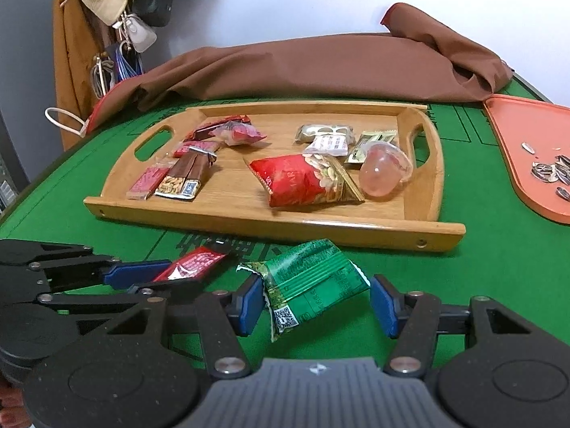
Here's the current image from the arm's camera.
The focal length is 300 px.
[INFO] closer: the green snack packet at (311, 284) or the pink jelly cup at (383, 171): The green snack packet.
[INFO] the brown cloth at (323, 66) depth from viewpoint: 19 inches.
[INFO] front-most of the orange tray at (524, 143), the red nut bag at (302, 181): The red nut bag.
